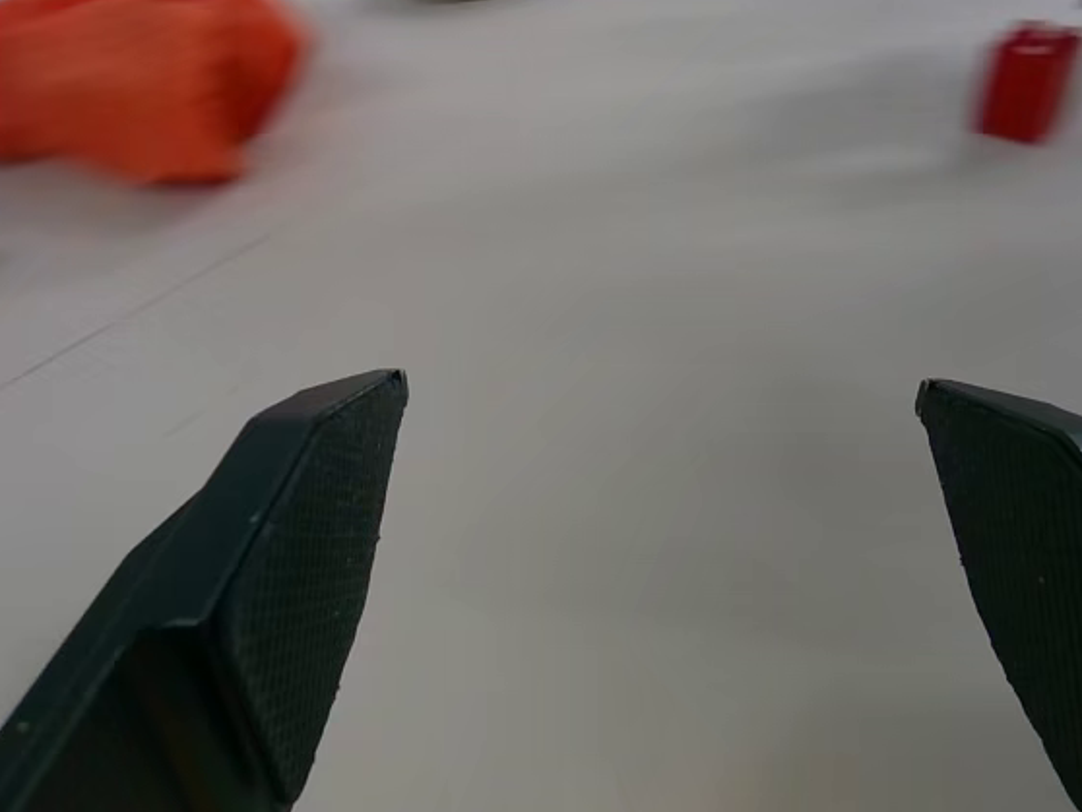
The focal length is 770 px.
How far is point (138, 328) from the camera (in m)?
0.299
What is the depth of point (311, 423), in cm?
7.3
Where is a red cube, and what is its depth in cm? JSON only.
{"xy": [1030, 78], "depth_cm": 31.3}
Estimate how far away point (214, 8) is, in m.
0.387
